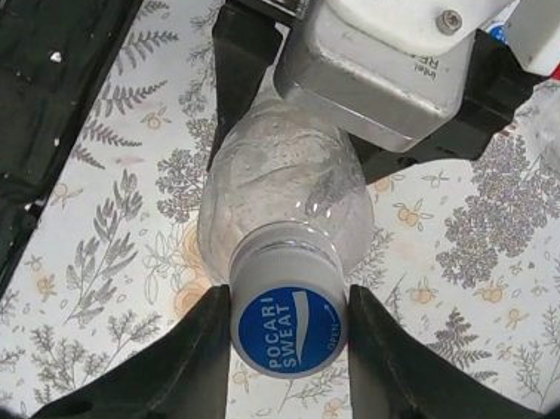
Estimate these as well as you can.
> Next: the blue cap or pixel column 37, row 126, which is closer to the camera?
The blue cap.
> Give me the range from the camera to pixel column 418, row 154.
I'd say 0.23 m.
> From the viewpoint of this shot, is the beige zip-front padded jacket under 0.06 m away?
I don't see the beige zip-front padded jacket anywhere in the frame.
